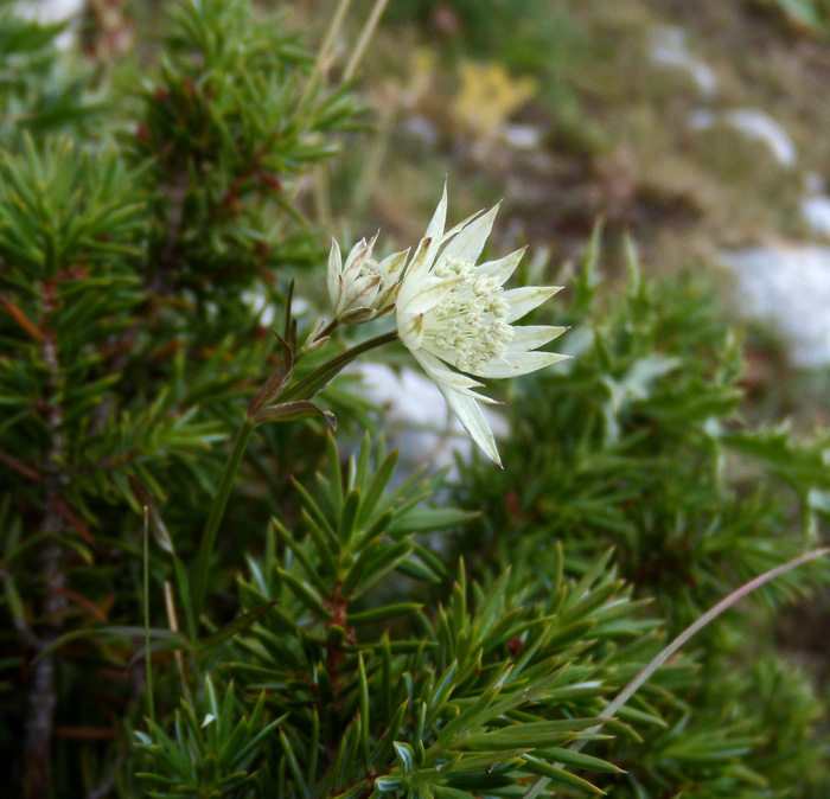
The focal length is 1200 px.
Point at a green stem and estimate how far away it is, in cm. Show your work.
Location: (241, 447)
Opposite edges: (193, 618), (393, 331)
Apparent size = √((393 - 193)² + (618 - 331)²) = 350 px
Physical size ≈ 3.9 cm
Depth = focal length · physical size / apparent size = 1200 · 3.9 / 350 = 13.4 cm
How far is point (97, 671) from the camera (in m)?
0.191
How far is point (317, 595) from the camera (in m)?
0.150
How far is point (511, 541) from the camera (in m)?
0.193
